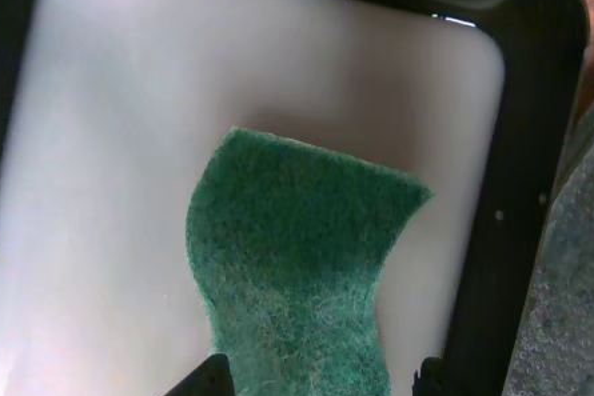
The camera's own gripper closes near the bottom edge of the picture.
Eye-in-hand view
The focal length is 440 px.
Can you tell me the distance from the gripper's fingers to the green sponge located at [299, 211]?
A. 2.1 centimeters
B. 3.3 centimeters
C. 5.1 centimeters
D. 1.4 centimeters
C.
